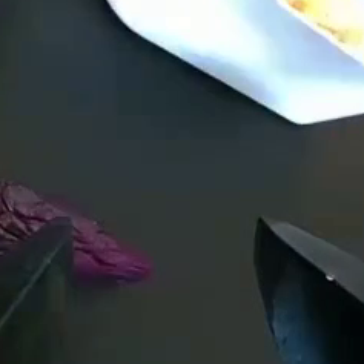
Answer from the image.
**Question:** How far off is pixel (228, 68) from whoever took this picture (millimetres)? Leave out the unit.
**Answer:** 191

**Question:** Looking at this photo, is pixel (100, 330) farther from the camera than the white basket at pixel (240, 24)?
**Answer:** no

**Question:** Find the real distance, not the image one, between the white basket at pixel (240, 24) and pixel (100, 330). Give it in millimetres. Leave out the unit.
**Answer:** 108

**Question:** Range to pixel (297, 277) (millimetres)? Leave out the unit.
**Answer:** 89

**Question:** distance camera pixel (76, 52)
Give it in millimetres. Leave out the unit.
**Answer:** 158

**Question:** Quick one: depth of the purple vegetable at pixel (14, 214) (millimetres)? Leave out the unit.
**Answer:** 127

**Question:** Is it the case that pixel (55, 43) is closer to the camera than pixel (221, 265)?
**Answer:** yes

